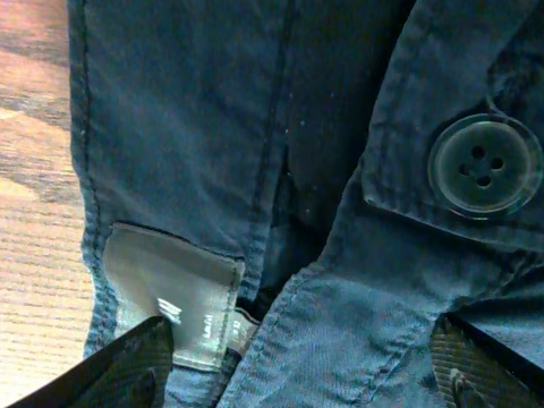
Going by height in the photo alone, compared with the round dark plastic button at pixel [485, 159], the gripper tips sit lower.
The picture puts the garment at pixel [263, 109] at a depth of 7.0 cm.
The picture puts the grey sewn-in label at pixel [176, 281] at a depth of 8.6 cm.
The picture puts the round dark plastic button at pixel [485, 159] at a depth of 6.8 cm.
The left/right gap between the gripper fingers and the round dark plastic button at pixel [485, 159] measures 3.5 cm to the right.
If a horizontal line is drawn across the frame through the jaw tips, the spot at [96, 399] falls below it.
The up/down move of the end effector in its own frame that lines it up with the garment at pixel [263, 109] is 5.8 cm up.
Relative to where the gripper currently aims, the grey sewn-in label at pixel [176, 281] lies 2.9 cm to the left and 1.8 cm up.
